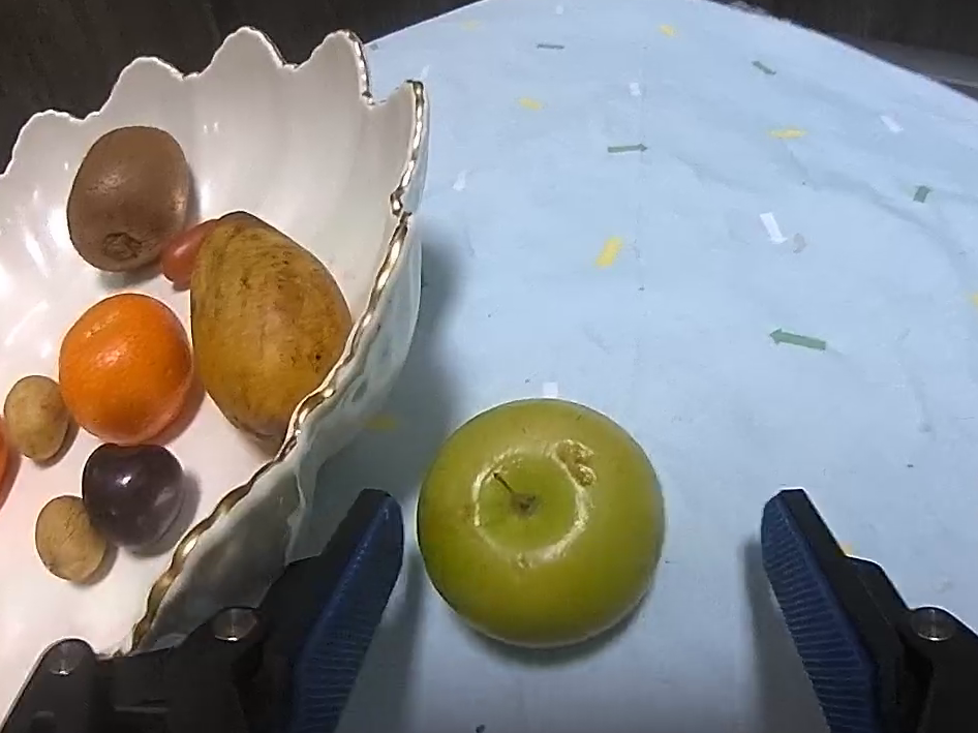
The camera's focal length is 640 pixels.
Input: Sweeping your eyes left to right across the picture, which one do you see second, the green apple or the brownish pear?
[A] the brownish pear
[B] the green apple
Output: [B] the green apple
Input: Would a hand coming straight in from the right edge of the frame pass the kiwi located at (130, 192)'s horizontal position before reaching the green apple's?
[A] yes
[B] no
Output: [B] no
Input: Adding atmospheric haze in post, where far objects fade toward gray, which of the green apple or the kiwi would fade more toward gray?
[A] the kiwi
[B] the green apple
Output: [A] the kiwi
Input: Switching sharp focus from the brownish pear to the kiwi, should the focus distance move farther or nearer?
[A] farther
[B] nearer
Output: [A] farther
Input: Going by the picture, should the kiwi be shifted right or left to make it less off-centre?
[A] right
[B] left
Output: [A] right
